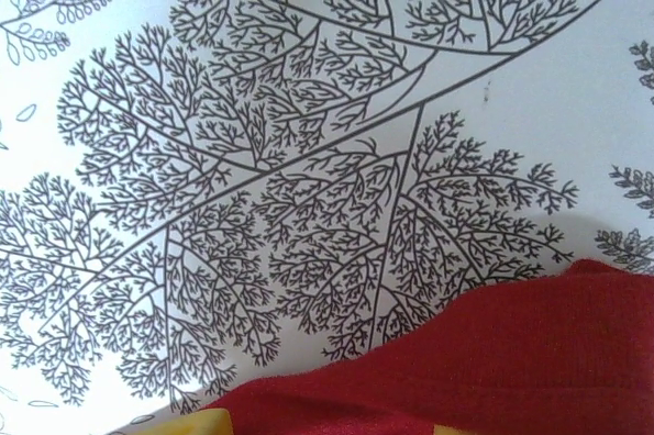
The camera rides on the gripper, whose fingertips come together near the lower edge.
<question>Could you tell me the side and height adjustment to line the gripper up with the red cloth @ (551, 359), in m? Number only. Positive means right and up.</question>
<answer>(0.038, 0.024)</answer>
